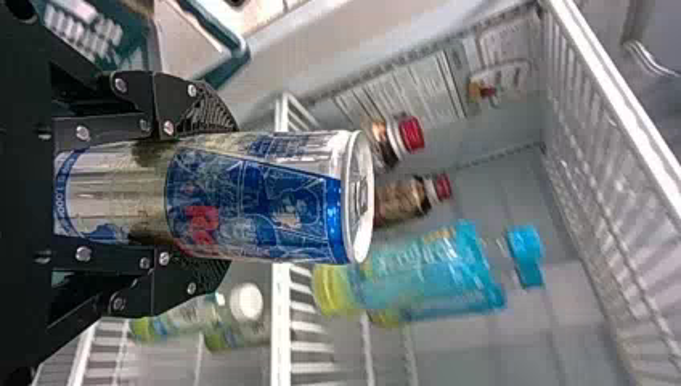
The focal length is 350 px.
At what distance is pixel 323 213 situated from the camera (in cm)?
12.5

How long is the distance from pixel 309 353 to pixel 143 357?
0.900ft

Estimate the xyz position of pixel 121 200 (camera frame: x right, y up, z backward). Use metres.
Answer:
(-0.090, -0.004, -0.138)

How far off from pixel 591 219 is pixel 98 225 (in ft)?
1.546

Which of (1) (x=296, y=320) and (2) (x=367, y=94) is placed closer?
(1) (x=296, y=320)

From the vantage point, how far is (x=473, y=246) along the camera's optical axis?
0.290 metres

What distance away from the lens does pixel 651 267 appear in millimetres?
281

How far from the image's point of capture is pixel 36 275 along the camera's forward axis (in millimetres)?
80

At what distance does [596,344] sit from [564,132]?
285 mm

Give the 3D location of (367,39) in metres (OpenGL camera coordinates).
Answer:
(0.022, 0.161, -0.369)

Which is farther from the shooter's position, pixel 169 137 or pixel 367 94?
pixel 367 94

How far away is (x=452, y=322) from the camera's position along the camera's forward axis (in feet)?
1.764

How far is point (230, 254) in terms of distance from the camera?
0.143 metres

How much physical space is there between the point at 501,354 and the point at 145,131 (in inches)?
21.21

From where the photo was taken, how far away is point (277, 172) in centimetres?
12.8

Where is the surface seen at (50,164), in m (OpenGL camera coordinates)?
(-0.070, 0.006, -0.082)

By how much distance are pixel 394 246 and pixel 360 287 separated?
48 mm

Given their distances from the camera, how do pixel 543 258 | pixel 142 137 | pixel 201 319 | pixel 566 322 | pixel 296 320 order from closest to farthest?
1. pixel 142 137
2. pixel 296 320
3. pixel 201 319
4. pixel 566 322
5. pixel 543 258

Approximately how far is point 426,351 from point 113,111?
0.542 metres

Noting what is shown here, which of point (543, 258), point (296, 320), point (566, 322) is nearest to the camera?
point (296, 320)

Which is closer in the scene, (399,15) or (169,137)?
(169,137)

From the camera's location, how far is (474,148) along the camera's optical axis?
0.563 m

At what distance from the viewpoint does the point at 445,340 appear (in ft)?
1.752
